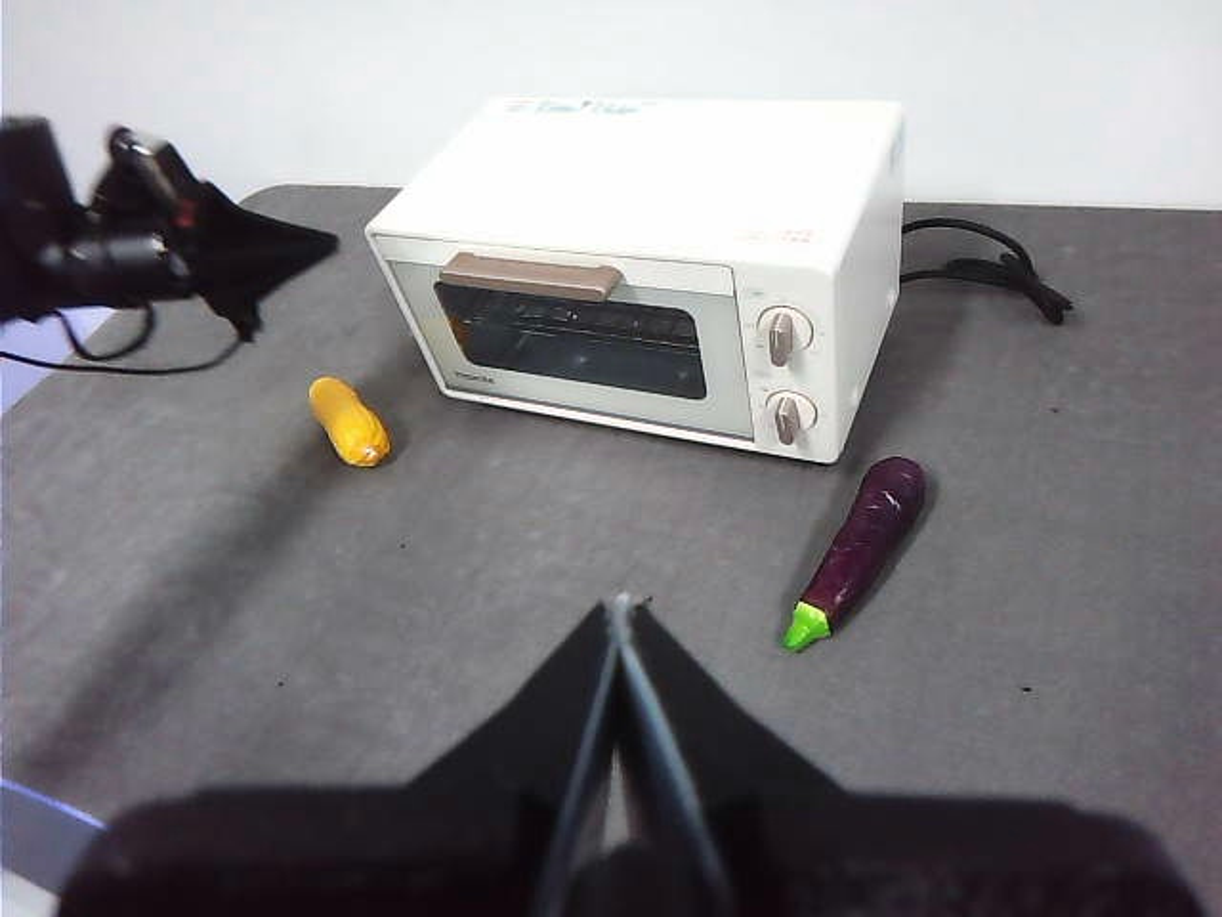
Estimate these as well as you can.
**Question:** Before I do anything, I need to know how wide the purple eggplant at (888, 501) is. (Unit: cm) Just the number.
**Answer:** 3.7

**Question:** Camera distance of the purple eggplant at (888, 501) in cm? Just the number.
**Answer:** 59.1

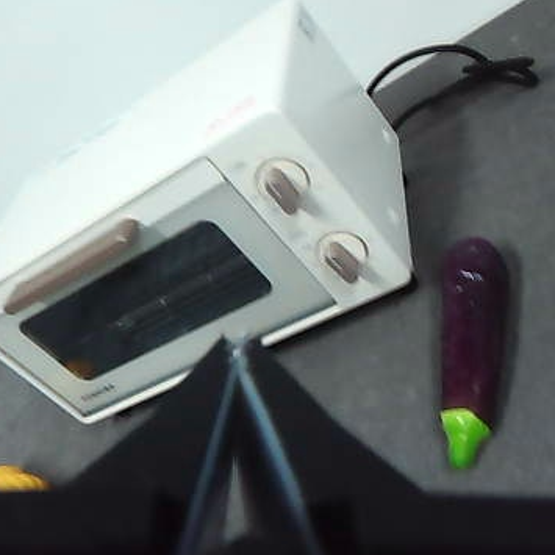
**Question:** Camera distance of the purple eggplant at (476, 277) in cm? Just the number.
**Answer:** 47.5

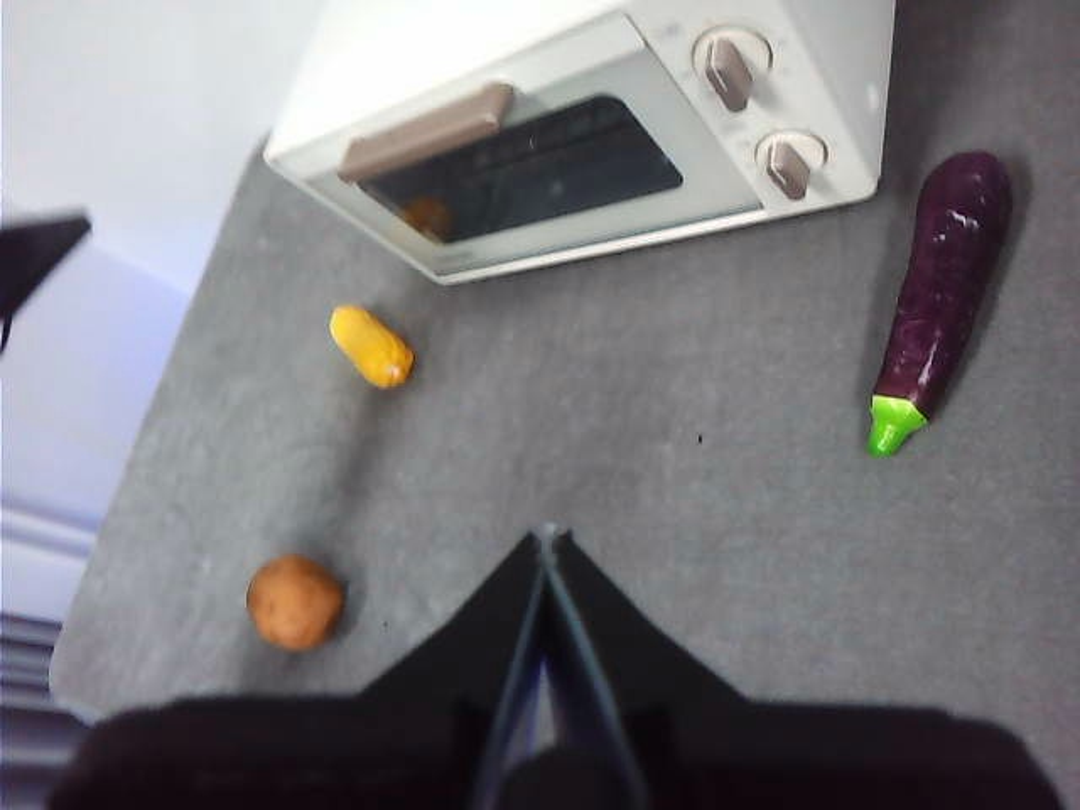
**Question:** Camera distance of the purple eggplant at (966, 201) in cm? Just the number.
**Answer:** 38.4

